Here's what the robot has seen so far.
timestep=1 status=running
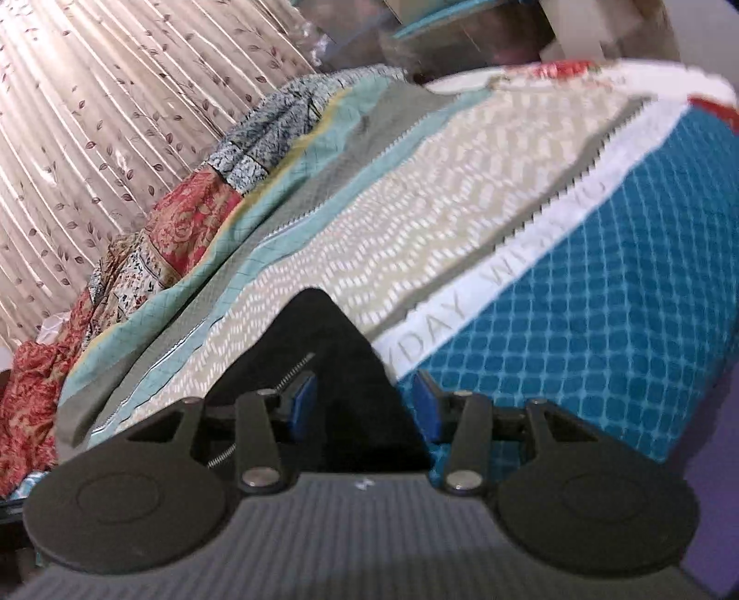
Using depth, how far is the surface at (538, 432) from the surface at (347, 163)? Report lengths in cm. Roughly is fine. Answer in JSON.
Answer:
{"answer_cm": 48}
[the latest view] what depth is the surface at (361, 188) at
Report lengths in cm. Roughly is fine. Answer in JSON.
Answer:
{"answer_cm": 38}
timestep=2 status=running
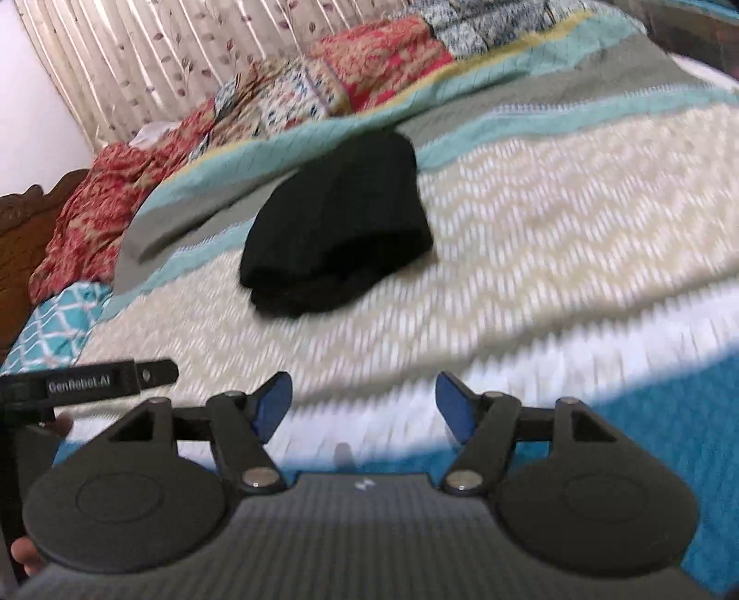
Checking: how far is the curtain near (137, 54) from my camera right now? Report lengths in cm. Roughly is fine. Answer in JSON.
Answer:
{"answer_cm": 83}
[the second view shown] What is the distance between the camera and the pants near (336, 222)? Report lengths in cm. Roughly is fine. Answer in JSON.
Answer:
{"answer_cm": 24}
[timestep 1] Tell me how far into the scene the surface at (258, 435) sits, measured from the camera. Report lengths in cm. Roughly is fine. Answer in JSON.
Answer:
{"answer_cm": 7}
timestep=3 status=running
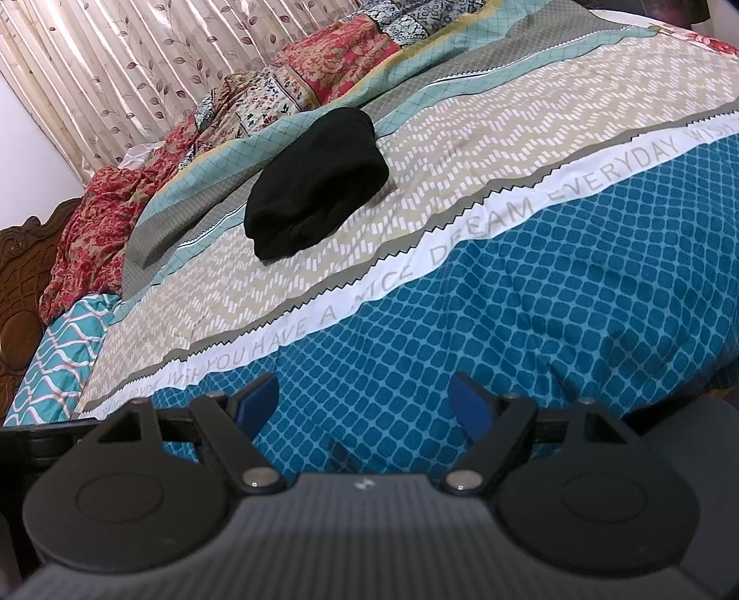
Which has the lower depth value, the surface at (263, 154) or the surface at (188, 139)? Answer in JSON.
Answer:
{"answer": "surface at (263, 154)"}
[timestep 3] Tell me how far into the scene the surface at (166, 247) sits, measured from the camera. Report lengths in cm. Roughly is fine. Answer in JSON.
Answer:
{"answer_cm": 68}
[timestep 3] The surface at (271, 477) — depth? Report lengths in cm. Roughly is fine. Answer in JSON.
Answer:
{"answer_cm": 6}
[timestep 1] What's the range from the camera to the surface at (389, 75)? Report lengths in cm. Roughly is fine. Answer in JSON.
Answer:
{"answer_cm": 54}
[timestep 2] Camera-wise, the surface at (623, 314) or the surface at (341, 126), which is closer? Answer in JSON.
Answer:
{"answer": "surface at (623, 314)"}
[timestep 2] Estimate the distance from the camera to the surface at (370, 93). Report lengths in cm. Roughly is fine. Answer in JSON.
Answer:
{"answer_cm": 49}
